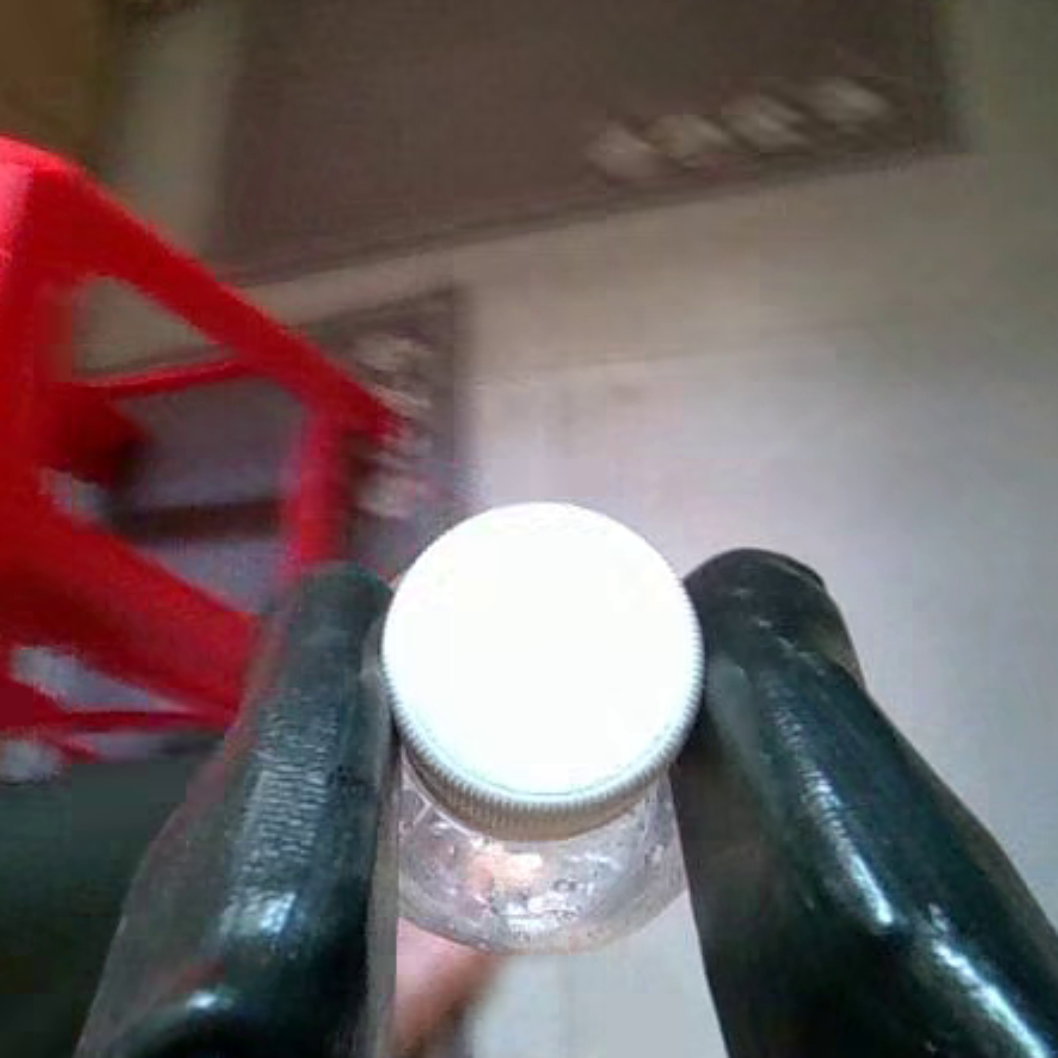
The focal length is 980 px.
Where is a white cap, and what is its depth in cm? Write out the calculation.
Pixel: (540, 631)
Edges: (493, 513), (597, 825)
Span in the image = sqrt((597 - 493)**2 + (825 - 513)**2) = 329 px
True span ~ 3.0 cm
Distance = focal length * true span / span in the image = 980 * 3.0 / 329 = 8.9 cm
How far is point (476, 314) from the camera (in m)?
0.962
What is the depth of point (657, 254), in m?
0.915
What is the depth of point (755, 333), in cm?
86.5
